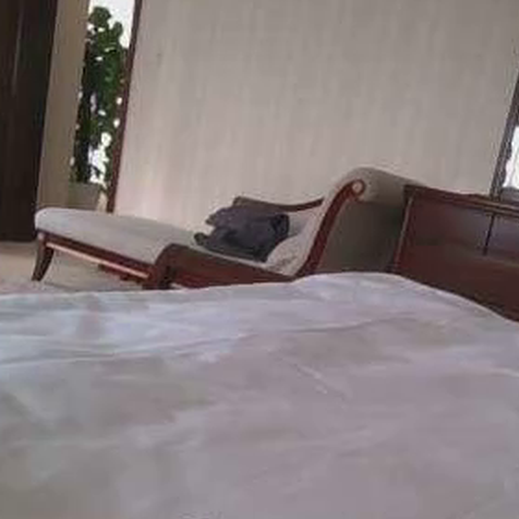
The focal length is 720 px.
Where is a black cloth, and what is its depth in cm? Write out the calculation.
Pixel: (248, 229)
Opposite edges: (208, 223), (284, 237)
Apparent size = √((284 − 208)² + (237 − 223)²) = 77 px
Real size ≈ 38.5 cm
Depth = focal length × real size ÷ apparent size = 720 × 38.5 ÷ 77 = 360.0 cm
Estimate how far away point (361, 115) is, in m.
3.631
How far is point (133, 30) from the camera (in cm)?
424.0
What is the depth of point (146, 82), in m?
4.243
